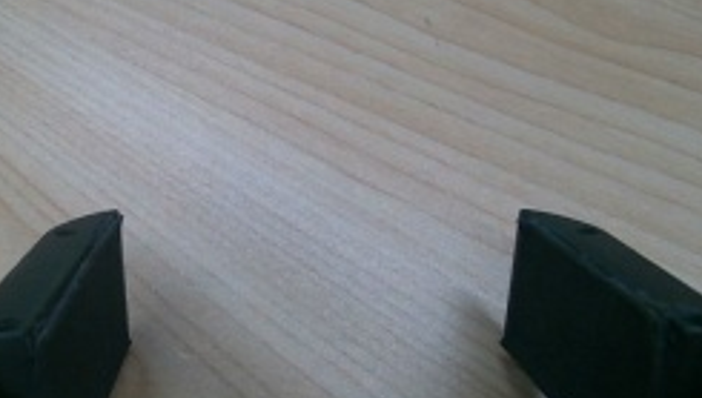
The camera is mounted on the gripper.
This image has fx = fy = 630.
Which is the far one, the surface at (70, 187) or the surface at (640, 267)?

Out of the surface at (70, 187) and the surface at (640, 267), the one further from the camera is the surface at (70, 187).

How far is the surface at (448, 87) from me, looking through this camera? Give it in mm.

Looking through the camera, the surface at (448, 87) is about 142 mm away.

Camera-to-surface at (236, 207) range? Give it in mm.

The estimated depth of the surface at (236, 207) from the camera is 120 mm.

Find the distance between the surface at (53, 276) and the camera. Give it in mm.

From the viewpoint of this photo, the surface at (53, 276) is 70 mm away.

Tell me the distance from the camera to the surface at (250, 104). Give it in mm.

The distance from the camera to the surface at (250, 104) is 133 mm.

